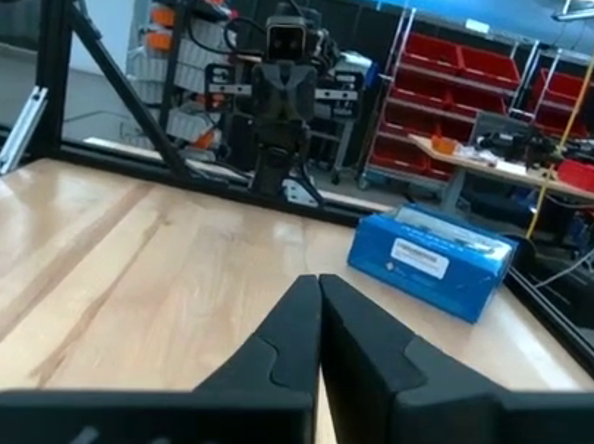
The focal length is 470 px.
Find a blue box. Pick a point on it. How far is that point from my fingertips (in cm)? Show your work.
Where the fingertips would meet: at (310, 292), depth ≈ 10.9 cm
Blue box: at (421, 251), depth ≈ 54.6 cm
Forward = object depth − fingertip depth = 54.6 − 10.9 = 43.7 cm
Right of the fingertips ≈ 17.1 cm
Down from the fingertips ≈ 2.7 cm
Total distance = √(forward² + right² + down²) = √(43.7² + 17.1² + 2.7²) = 47.0 cm
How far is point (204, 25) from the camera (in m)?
2.497
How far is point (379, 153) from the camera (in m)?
3.839
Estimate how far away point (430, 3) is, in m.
4.305
